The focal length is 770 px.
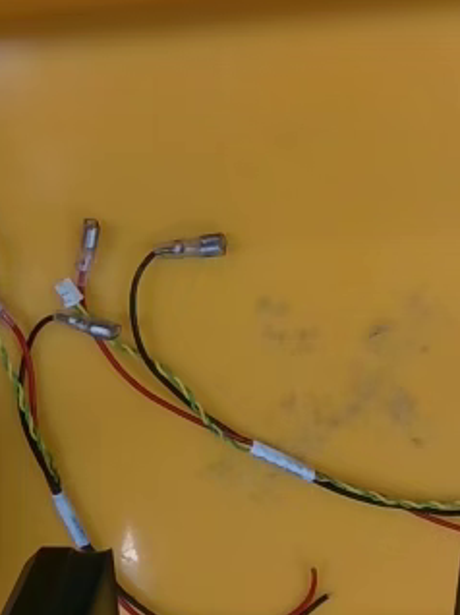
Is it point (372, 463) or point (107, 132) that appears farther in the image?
point (372, 463)

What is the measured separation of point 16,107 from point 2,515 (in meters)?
0.146

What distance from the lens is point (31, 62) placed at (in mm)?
232

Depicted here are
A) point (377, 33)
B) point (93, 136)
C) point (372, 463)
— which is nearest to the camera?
point (377, 33)

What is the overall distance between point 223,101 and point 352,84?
1.57 inches

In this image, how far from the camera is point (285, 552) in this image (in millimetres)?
284

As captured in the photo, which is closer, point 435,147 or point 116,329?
point 435,147

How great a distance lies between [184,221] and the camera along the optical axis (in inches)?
9.62

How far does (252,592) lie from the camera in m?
0.291

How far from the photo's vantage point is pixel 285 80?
0.225 meters

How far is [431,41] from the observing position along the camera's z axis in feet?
0.710

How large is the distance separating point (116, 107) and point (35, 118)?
0.085ft

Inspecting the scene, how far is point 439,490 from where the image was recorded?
0.882 feet

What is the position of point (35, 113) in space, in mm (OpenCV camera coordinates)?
(-61, -61, 237)

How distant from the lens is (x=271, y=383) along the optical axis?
0.857ft

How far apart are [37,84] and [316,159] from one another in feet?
0.293

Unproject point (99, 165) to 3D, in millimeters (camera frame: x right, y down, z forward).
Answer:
(-41, -45, 241)

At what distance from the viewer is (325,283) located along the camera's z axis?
9.71 inches

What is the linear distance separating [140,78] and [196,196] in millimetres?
40

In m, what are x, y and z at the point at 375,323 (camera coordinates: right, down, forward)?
(0.048, 0.005, 0.250)

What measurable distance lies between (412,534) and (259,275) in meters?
0.109

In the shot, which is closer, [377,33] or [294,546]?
[377,33]

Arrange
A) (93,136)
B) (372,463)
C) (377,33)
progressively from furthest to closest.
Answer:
(372,463) > (93,136) > (377,33)
